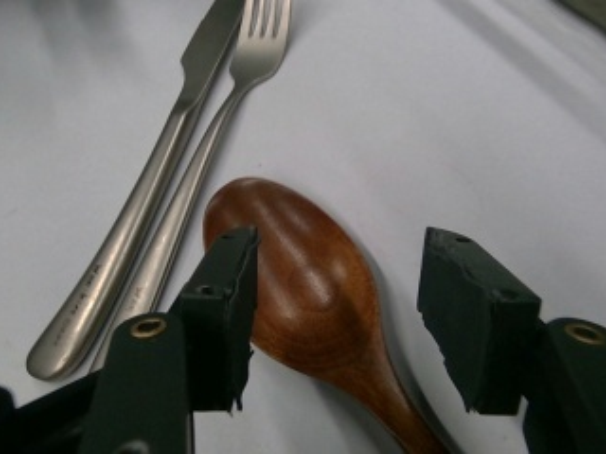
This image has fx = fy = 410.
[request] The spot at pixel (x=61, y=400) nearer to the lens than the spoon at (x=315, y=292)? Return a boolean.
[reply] true
